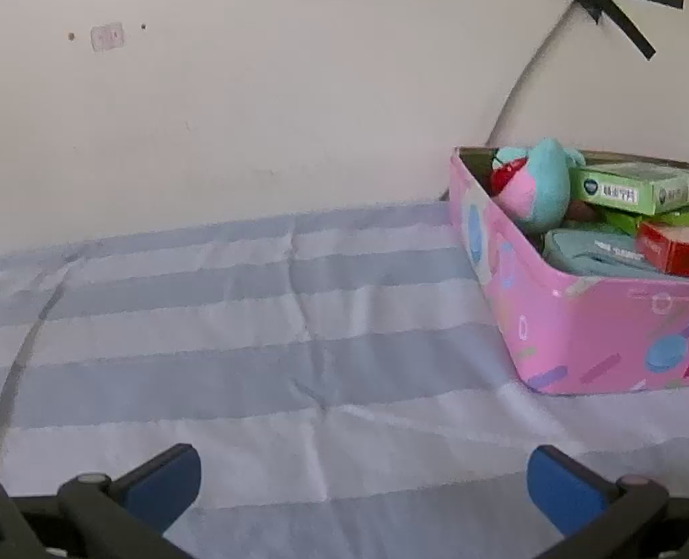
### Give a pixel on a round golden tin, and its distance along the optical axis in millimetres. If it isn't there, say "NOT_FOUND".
NOT_FOUND

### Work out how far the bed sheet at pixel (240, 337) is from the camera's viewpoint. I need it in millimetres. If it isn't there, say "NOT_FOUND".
The camera is 312 millimetres from the bed sheet at pixel (240, 337).

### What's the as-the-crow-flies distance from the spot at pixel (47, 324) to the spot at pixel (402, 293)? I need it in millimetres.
Estimated: 275 millimetres.

